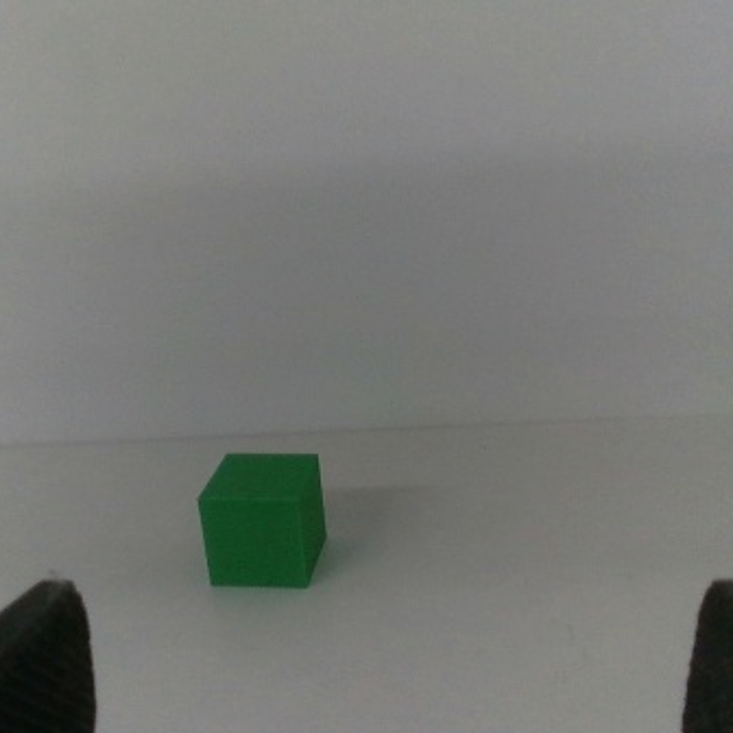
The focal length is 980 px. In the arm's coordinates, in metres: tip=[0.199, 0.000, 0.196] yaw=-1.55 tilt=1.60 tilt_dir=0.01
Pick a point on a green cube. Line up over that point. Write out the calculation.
Green cube: pixel (262, 520)
Where the gripper would land: below the image
Offset right in the image ≈ -0.054 m
Offset up in the image ≈ 0.332 m
Image right, in the arm's axes = (cos(yaw), sin(yaw)) = (cos(-1.55), sin(-1.55)) = (0.021, -1.000)
Image up, in the arm's axes = (-sin(yaw), cos(yaw)) = (1.000, 0.021)
Move = offset right × image right + offset up × image up = -0.054 × (0.021, -1.000) + 0.332 × (1.000, 0.021) = (0.331, 0.061) m
Goal = tip + move = (0.199, 0.000) + (0.331, 0.061) = (0.530, 0.061) m
Distance to move = √(0.331² + 0.061²) = 0.337 m
Lined up before the move (within 0.02 m)? 0.337 ≥ 0.02, so no
